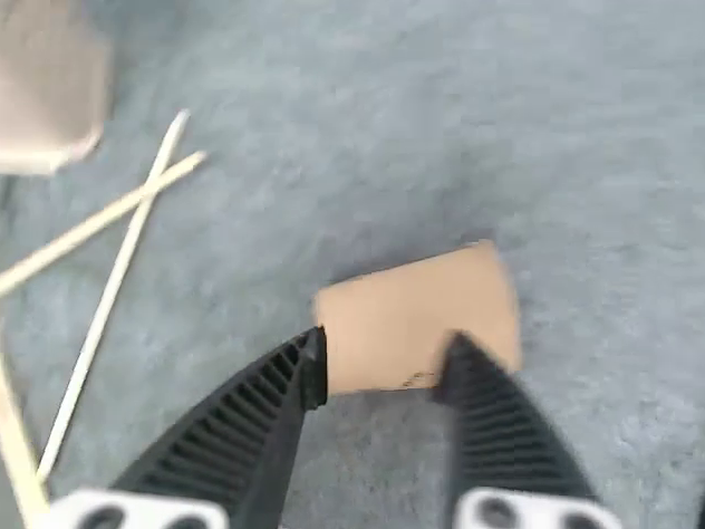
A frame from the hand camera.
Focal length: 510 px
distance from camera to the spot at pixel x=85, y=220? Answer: 274 mm.
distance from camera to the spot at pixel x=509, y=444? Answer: 93 mm.
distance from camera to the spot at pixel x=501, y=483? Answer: 82 mm.
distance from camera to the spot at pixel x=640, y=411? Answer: 299 mm.
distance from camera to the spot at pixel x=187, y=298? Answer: 275 mm.
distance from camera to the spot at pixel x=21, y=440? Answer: 248 mm.
